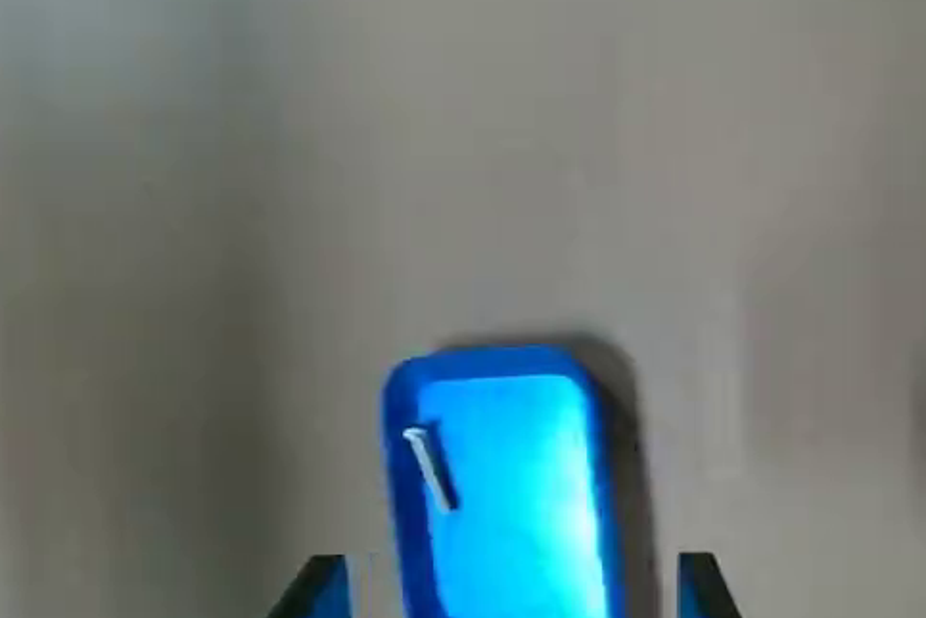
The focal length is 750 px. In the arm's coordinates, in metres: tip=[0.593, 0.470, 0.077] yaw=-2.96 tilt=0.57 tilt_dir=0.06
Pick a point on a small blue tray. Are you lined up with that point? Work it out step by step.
Small blue tray: pixel (468, 496)
Spot straight below the gripper: (668, 484)
Gap right in the image ≈ -0.074 m
Gap up in the image ≈ -0.014 m
Image right, in the arm's axes = (cos(yaw), sin(yaw)) = (cos(-2.96), sin(-2.96)) = (-0.984, -0.181)
Image up, in the arm's axes = (-sin(yaw), cos(yaw)) = (0.181, -0.984)
Move = gap right * image right + gap up * image up = -0.074 * (-0.984, -0.181) + (-0.014) * (0.181, -0.984) = (0.070, 0.027) m
Goal = tip + move = (0.593, 0.470) + (0.070, 0.027) = (0.663, 0.497) m
Distance to move = sqrt(0.070^2 + 0.027^2) = 0.075 m
Lined up (within 0.02 m)? 0.075 >= 0.02, so no
